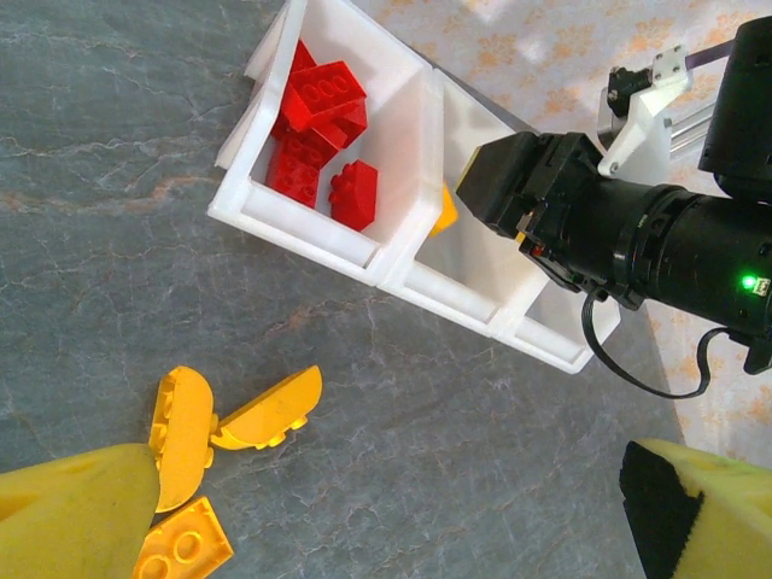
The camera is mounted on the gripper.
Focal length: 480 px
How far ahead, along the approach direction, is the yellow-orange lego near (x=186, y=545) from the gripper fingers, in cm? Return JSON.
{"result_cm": 7.5}
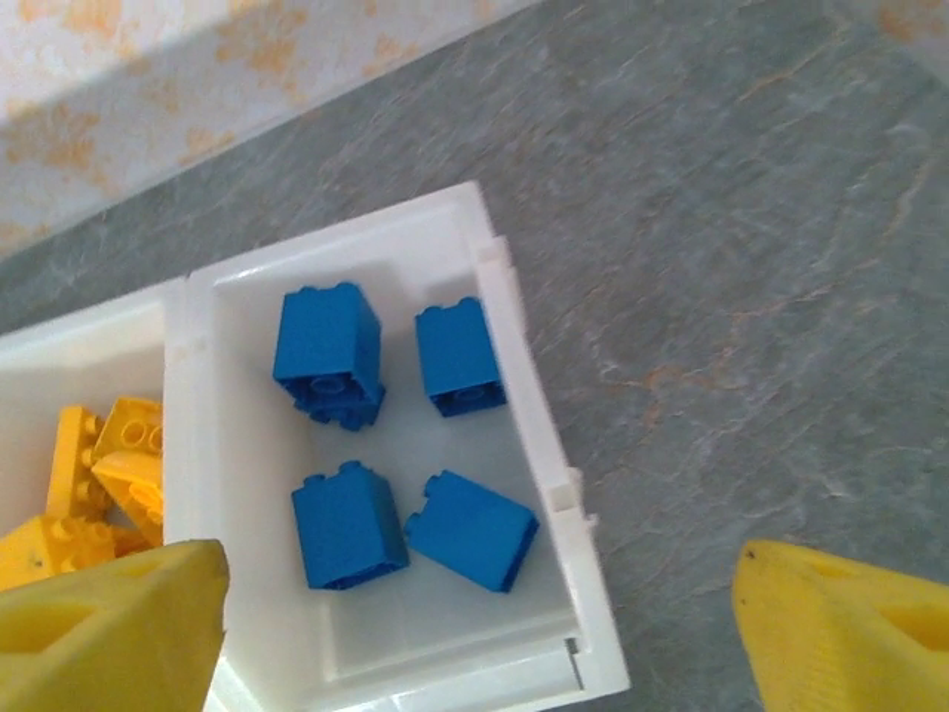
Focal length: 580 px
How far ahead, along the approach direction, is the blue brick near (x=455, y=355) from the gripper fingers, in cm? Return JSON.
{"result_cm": 14.9}
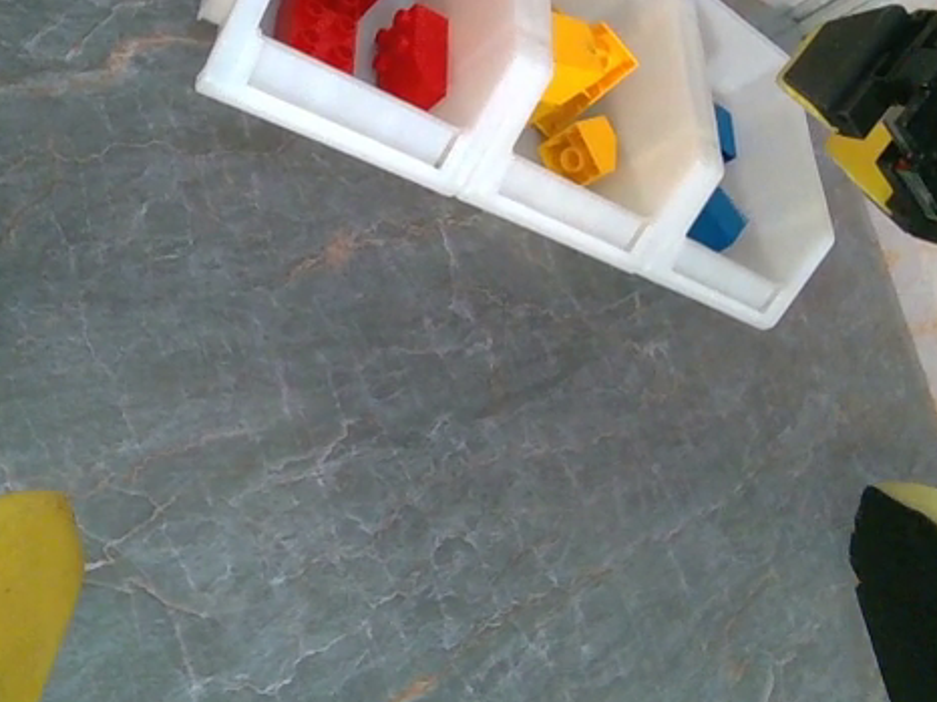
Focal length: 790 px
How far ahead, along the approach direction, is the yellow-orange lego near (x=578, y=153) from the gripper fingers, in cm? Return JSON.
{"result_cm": 33.3}
